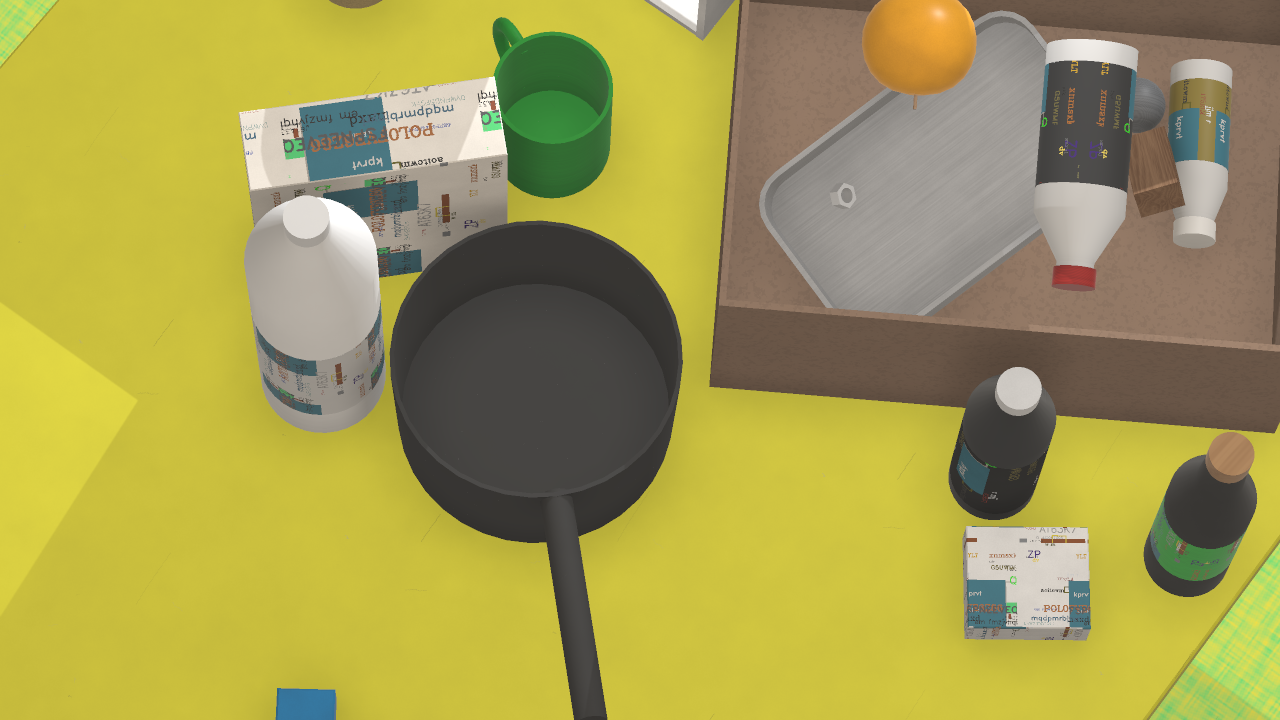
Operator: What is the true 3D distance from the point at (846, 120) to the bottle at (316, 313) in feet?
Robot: Around 1.4 feet.
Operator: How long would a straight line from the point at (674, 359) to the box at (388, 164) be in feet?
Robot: Around 0.8 feet.
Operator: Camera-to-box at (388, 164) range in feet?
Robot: Around 10.9 feet.
